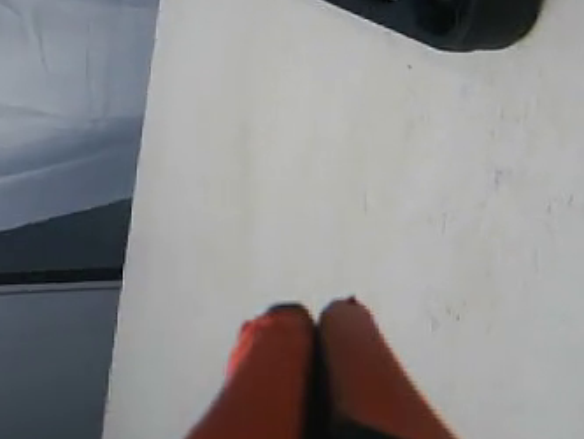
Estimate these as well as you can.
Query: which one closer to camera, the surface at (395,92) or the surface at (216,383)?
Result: The surface at (395,92), by the look of it.
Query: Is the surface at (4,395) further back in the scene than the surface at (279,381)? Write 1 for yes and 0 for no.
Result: 1
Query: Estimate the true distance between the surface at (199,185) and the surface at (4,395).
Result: They're about 68.2 cm apart.
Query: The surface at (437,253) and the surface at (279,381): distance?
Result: approx 24.1 cm
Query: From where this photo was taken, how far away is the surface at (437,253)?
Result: Approximately 32.9 cm.
